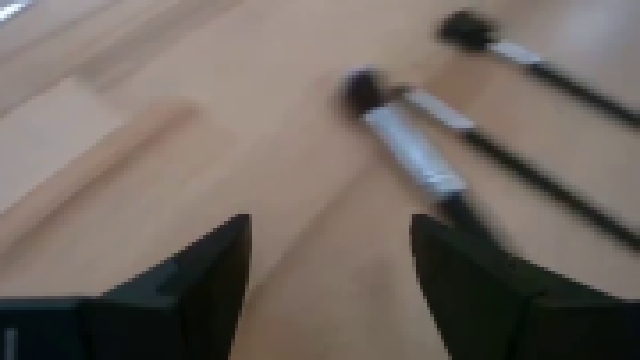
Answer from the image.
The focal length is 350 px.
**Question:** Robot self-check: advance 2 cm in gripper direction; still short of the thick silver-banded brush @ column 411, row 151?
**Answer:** yes

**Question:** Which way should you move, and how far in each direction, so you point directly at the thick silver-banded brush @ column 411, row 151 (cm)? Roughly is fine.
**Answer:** 4 cm to the right and 1 cm up

